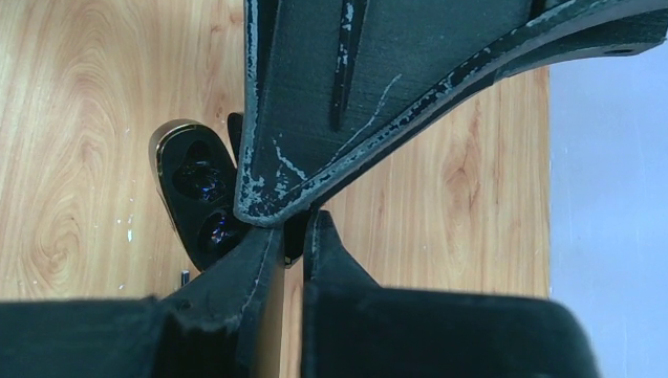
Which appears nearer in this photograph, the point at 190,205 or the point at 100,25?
the point at 190,205

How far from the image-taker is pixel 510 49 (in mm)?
86

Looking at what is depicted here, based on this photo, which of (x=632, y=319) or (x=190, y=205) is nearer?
(x=190, y=205)

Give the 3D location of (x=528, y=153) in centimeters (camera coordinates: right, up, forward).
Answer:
(24.1, 4.5, 57.3)

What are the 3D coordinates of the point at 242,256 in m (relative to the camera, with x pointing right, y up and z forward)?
(-0.021, -0.015, 0.101)

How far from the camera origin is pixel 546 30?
8.3 centimetres

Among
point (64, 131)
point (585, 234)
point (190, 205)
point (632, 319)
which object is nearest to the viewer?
point (190, 205)

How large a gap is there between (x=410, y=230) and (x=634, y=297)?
0.823 ft

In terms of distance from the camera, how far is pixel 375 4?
9.9 cm

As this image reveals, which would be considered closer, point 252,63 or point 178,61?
point 252,63

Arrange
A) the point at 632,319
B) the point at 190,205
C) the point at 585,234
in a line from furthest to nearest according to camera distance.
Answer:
the point at 585,234 → the point at 632,319 → the point at 190,205

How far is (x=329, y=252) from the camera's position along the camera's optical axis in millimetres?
104

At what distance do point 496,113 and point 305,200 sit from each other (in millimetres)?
489

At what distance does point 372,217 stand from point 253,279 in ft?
1.198

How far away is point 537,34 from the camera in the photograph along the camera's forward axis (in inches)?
3.29

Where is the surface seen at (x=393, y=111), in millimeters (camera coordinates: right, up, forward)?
(13, 18, 102)

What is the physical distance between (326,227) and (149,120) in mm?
272

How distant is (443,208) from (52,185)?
1.213 ft

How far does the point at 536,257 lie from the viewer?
568 millimetres

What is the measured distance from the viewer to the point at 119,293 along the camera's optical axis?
1.077 feet

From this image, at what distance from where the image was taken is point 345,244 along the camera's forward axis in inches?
16.97

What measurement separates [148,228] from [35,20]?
0.174 metres

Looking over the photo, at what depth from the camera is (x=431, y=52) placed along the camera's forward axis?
0.319 ft
